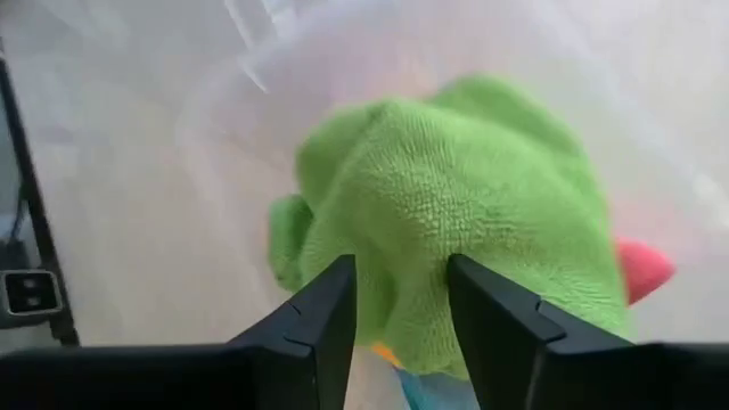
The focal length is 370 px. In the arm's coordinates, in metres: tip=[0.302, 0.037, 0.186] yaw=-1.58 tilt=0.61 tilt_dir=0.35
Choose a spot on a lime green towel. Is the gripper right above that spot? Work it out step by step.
Lime green towel: pixel (456, 183)
Going straight down, the gripper lands at: (406, 269)
Offset right in the image: about 0.016 m
Offset up in the image: about 0.024 m
Image right, in the arm's axes = (cos(yaw), sin(yaw)) = (cos(-1.58), sin(-1.58)) = (-0.009, -1.000)
Image up, in the arm's axes = (-sin(yaw), cos(yaw)) = (1.000, -0.009)
Move = offset right * image right + offset up * image up = 0.016 * (-0.009, -1.000) + 0.024 * (1.000, -0.009) = (0.024, -0.016) m
Target = tip + move = (0.302, 0.037) + (0.024, -0.016) = (0.326, 0.021) m
Length of the move = sqrt(0.024^2 + (-0.016)^2) = 0.029 m
Lined up (within 0.02 m)? 0.029 >= 0.02, so no
